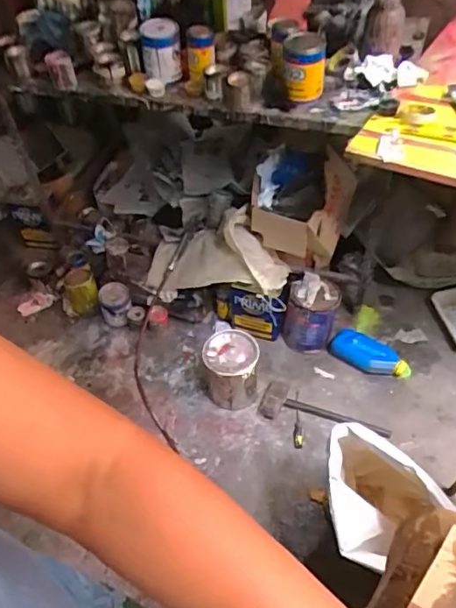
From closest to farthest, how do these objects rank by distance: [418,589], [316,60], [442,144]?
[418,589]
[442,144]
[316,60]

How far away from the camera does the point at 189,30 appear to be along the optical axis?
1.401m

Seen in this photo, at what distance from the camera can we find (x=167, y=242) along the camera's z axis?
1.949 m

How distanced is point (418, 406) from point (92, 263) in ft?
4.313

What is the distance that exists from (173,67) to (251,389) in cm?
95.7

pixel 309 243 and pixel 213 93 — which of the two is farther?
pixel 309 243

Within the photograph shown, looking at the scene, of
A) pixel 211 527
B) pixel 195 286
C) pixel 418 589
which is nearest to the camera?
pixel 211 527

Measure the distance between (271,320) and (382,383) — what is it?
422mm

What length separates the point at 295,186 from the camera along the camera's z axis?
1686 millimetres

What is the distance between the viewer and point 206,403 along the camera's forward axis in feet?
5.652

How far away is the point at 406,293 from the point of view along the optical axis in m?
1.923

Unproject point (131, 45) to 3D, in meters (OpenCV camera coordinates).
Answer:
(-0.261, -0.694, 1.503)

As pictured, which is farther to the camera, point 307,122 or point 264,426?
point 264,426

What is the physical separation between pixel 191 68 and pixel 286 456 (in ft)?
3.719

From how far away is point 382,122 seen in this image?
1.300 m

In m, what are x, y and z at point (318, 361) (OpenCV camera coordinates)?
(0.310, 0.198, 1.795)

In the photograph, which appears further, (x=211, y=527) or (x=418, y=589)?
(x=418, y=589)

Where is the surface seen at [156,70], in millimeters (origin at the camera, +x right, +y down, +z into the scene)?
(-196, -634, 1510)

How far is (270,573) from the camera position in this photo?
13.07 inches

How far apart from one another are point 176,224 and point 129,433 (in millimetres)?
1704

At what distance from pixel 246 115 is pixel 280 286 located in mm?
526

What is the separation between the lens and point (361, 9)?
145.1cm

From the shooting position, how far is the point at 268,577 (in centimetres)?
33.0
